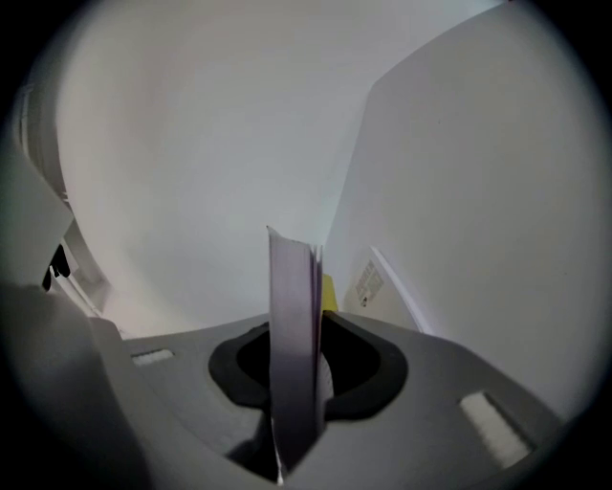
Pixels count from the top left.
From where this photo was taken, how far away is point <336, 217> (cm)? Roughly is fine. 36 cm
Estimate, in the real 3D scene, the distance from point <336, 217> to point <329, 129>. (in cm) Roughly is fine. 20 cm
From point <438, 189>, how far is point <277, 146> (cm)? Roughly is fine. 28 cm
Compare point <249, 260> with point <321, 132>: which one is closer to the camera? point <321, 132>
What depth would a depth sensor at the camera report for point <277, 146> (cm)? Roughly is fine. 26 cm
Can you tell if point <269, 196> is closer to the camera than point <329, 129>? no
